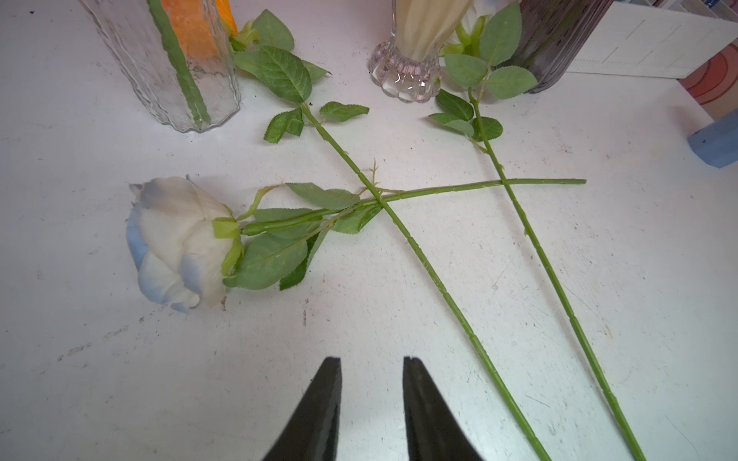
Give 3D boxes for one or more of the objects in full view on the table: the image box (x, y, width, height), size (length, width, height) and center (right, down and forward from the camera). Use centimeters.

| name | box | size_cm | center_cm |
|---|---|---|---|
| white artificial rose | [126, 177, 107, 135] | [6.1, 4.3, 6.1] | [-10.5, 1.1, 15.7] |

